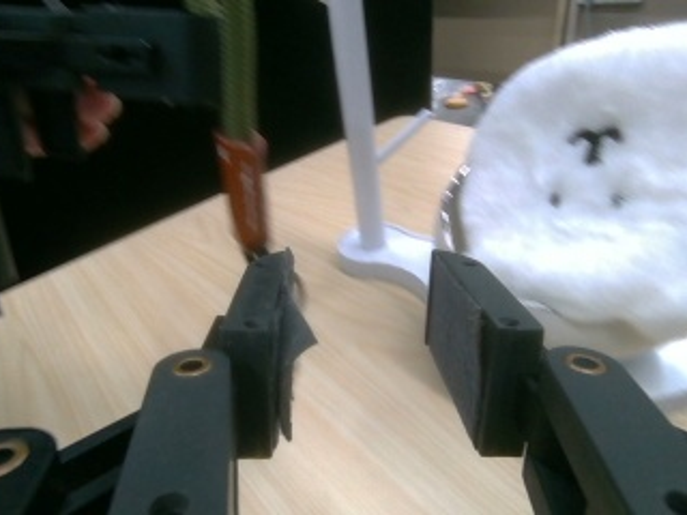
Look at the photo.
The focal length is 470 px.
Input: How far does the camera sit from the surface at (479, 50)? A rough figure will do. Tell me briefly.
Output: The surface at (479, 50) sits about 70 inches away.
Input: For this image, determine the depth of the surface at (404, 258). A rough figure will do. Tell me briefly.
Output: It's 14 inches away.
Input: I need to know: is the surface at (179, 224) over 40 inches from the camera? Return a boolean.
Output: False
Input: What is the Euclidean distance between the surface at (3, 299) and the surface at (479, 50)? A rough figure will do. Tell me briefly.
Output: Estimated: 71 inches.
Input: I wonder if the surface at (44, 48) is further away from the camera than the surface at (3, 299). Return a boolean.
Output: False
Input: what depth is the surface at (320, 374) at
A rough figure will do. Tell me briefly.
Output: It's roughly 11 inches from the lens.
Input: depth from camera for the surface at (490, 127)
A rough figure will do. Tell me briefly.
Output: It's 10 inches away.
